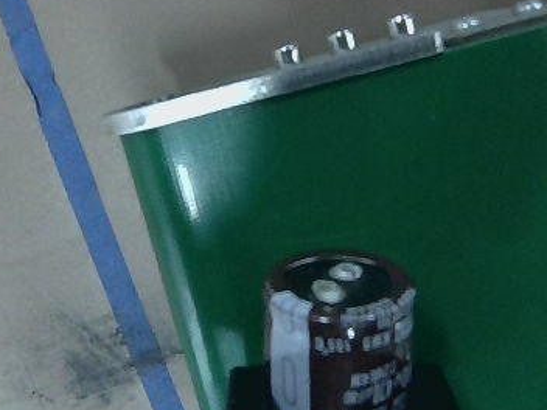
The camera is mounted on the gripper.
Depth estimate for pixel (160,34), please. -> 234 millimetres
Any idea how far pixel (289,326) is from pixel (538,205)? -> 77 millimetres
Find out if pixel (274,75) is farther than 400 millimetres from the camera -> no
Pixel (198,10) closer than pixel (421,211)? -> no
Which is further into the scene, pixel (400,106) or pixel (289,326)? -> pixel (400,106)
